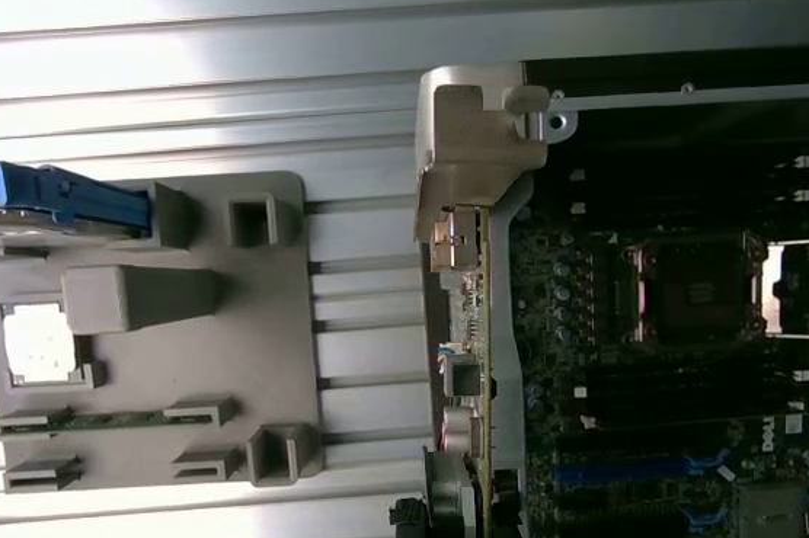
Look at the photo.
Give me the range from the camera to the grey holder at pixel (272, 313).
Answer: 15.2 inches
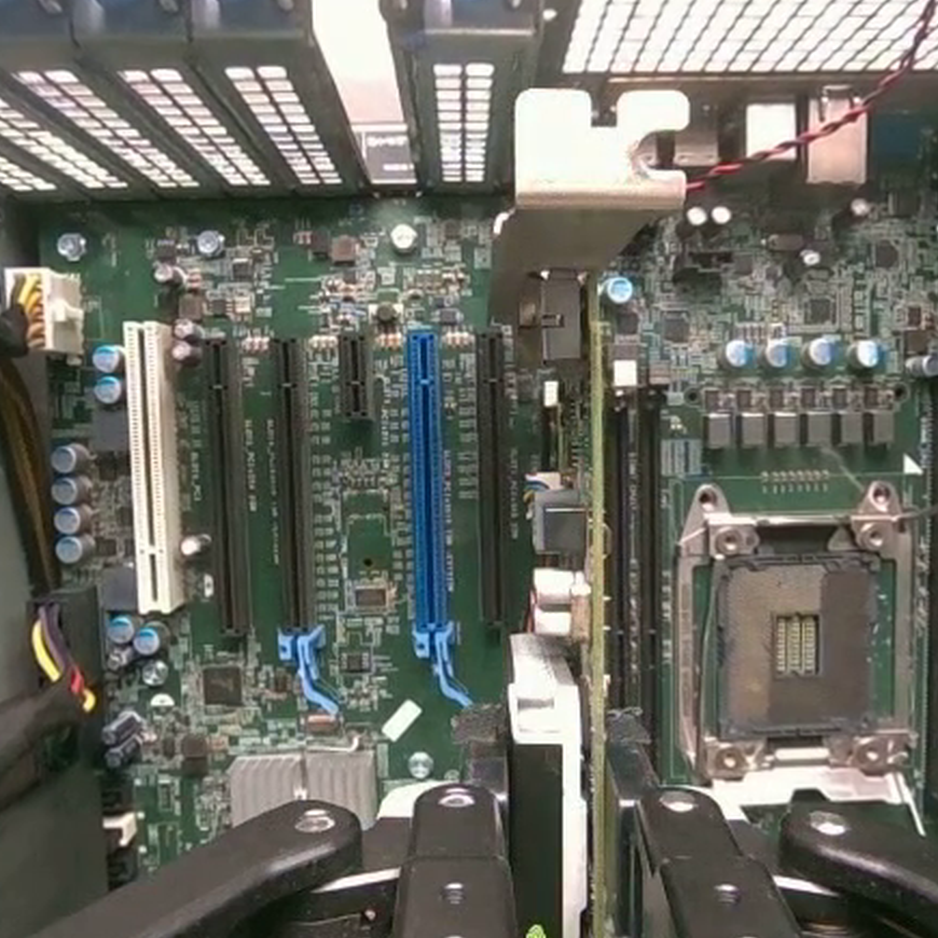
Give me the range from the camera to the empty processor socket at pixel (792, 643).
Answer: 10.6 inches
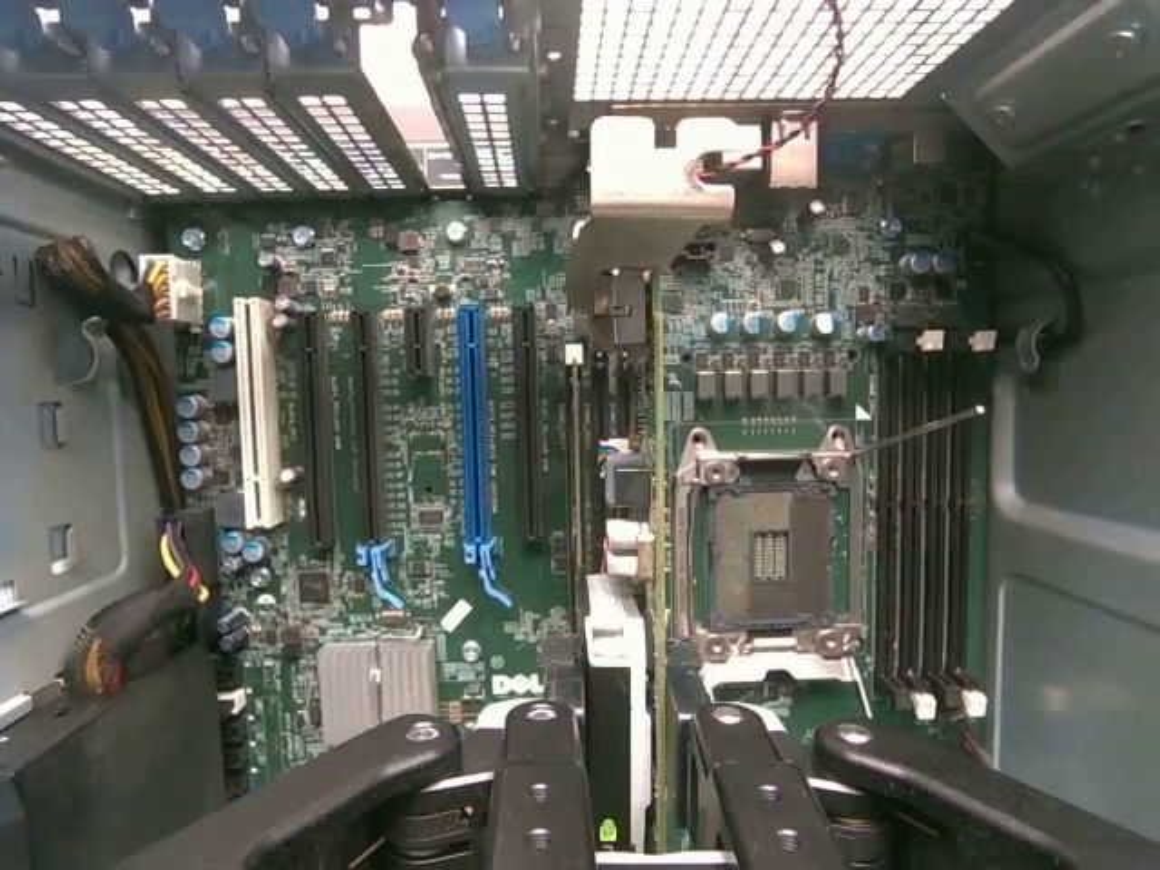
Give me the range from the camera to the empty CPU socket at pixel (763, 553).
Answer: 11.2 inches
